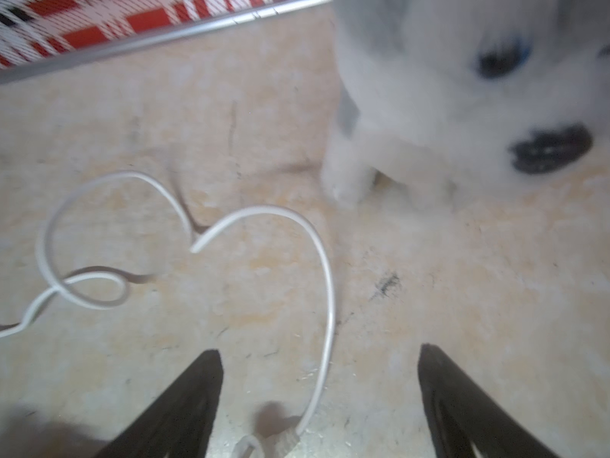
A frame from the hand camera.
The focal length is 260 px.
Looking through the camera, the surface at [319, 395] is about 23.5 cm away.
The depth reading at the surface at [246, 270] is 27.2 cm.
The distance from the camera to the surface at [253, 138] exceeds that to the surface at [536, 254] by 8.7 cm.
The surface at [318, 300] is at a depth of 24.9 cm.
